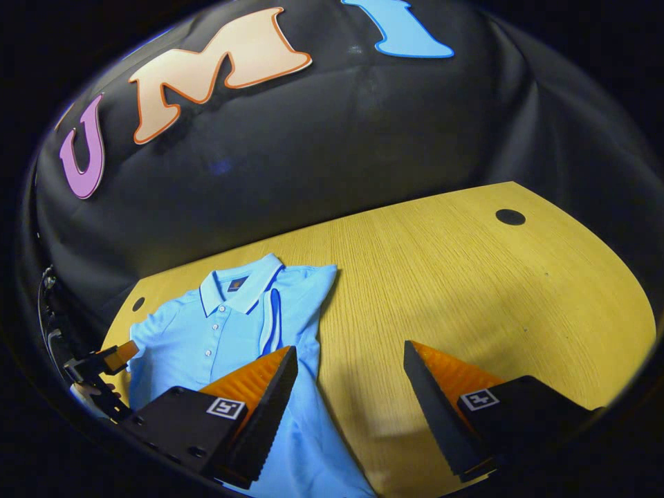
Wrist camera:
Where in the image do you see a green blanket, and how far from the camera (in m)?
I don't see any green blanket in this image.
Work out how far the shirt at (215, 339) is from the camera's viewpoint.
Roughly 0.255 m
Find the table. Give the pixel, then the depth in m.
(492, 290), 0.201 m
